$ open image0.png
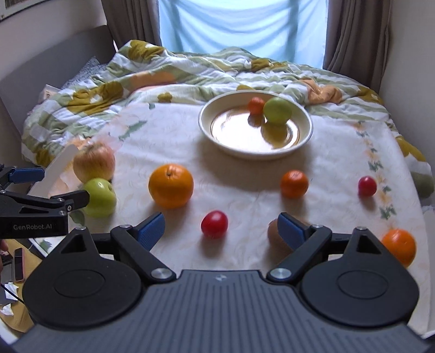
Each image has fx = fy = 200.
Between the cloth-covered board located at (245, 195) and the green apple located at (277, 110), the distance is 16 centimeters.
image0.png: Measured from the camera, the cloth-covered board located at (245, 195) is 26 centimeters away.
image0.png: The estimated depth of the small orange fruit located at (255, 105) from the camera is 36 centimeters.
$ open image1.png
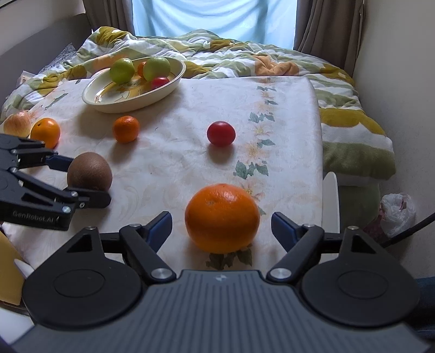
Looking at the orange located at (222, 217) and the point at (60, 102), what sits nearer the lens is the orange located at (222, 217).
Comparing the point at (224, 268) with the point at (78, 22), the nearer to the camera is the point at (224, 268).
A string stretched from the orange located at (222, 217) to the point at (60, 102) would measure 45 centimeters.
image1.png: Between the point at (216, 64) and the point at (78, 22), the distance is 137 centimeters.
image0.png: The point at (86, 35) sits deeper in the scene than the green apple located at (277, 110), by 68 centimeters.
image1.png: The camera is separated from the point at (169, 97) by 31 centimeters.
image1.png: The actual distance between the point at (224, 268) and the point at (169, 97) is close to 27 centimeters.
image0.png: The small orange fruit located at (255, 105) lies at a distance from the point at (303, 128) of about 10 centimeters.
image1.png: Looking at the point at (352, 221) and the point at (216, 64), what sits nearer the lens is the point at (352, 221).
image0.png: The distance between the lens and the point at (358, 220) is 22 centimeters.
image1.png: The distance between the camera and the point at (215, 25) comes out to 124 centimeters.
